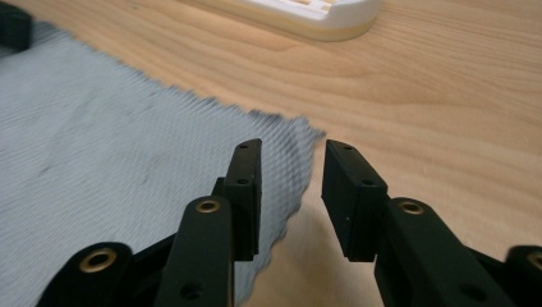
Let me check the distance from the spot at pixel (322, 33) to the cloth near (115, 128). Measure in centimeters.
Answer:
13.8 cm.
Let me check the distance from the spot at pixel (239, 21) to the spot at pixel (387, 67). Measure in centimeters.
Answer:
10.9 cm.
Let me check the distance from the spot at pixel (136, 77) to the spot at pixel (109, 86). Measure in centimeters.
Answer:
1.7 cm.
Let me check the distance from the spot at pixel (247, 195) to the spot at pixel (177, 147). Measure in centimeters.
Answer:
8.2 cm.
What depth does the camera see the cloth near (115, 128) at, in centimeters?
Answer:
15.2 cm.
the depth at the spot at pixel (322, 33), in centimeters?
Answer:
18.0 cm.
